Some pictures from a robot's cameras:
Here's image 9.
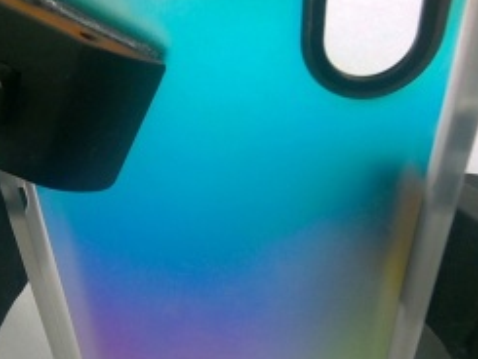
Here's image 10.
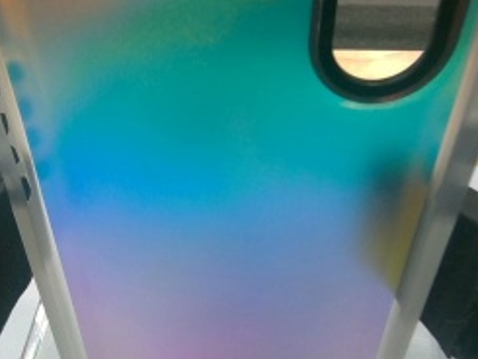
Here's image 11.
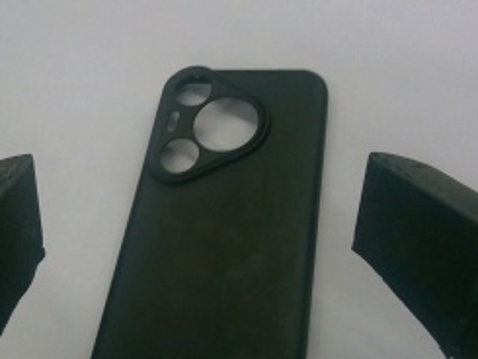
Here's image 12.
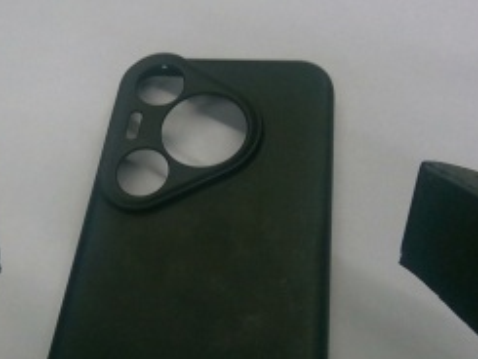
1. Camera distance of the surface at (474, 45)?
169 mm
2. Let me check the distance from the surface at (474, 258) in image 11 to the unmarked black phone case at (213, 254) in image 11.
101 mm
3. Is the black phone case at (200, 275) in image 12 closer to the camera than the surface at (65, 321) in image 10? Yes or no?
no
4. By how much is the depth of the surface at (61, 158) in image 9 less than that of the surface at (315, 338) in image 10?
28 mm
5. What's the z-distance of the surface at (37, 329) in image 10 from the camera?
176 mm
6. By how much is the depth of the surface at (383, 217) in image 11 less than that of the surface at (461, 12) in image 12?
78 mm
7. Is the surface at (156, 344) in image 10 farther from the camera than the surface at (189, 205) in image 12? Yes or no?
no
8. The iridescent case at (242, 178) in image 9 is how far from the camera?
69 mm
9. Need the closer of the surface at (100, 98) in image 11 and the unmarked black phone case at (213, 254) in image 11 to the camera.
the unmarked black phone case at (213, 254) in image 11
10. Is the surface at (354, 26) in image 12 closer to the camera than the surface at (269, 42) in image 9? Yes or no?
no
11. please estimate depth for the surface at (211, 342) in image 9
85 mm
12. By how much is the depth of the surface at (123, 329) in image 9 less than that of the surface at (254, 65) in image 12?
75 mm
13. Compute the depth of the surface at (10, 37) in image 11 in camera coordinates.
256 mm
